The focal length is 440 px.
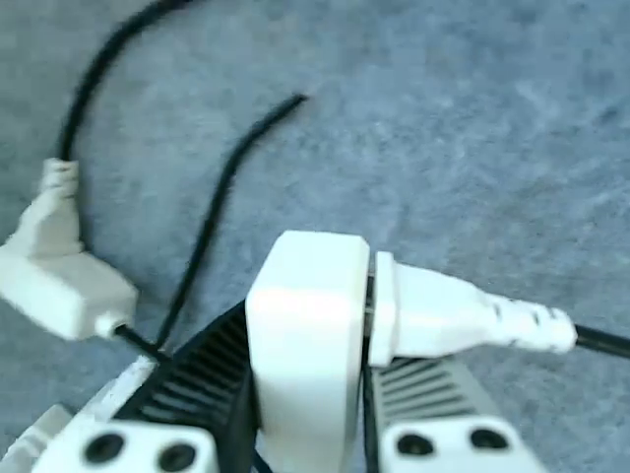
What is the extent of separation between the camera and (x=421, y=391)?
0.09 meters

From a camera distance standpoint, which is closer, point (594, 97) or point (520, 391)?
point (594, 97)

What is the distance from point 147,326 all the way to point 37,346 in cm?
6.0

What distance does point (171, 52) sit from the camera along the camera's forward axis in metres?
0.15

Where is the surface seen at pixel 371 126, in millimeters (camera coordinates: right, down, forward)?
(20, -38, 155)

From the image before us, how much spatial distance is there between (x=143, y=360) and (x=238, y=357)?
108mm

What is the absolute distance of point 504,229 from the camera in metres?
0.16

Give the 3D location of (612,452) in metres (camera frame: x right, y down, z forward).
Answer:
(0.126, 0.091, 0.187)

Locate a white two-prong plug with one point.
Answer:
(443, 315)

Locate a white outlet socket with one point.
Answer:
(306, 326)

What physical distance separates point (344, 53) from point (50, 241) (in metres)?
0.13

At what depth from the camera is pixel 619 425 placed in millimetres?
182

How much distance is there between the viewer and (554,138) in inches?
5.81

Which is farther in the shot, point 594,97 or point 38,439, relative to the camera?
point 38,439

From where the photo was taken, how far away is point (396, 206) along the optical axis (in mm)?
164

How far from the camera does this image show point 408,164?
0.16m

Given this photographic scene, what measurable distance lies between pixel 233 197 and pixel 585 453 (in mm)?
183

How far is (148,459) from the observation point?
0.07 metres
